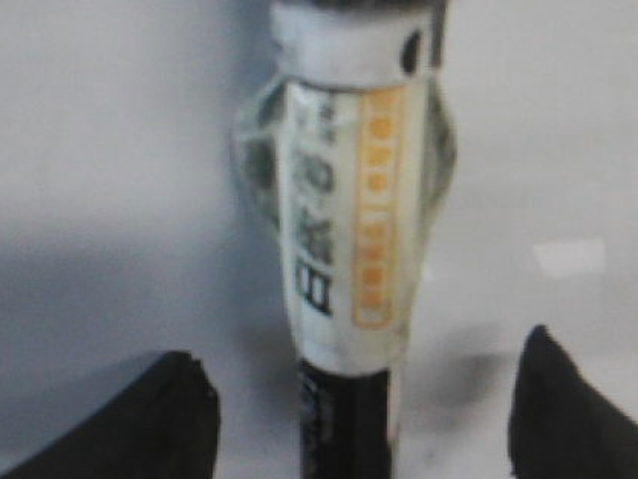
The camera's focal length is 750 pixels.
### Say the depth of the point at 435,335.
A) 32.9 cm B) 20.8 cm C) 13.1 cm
C

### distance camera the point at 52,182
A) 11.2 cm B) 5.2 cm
A

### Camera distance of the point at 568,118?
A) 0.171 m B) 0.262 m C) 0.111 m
C

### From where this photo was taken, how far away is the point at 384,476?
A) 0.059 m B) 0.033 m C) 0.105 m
C

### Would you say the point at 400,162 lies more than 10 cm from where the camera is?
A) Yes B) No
B

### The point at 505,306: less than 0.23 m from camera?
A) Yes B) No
A

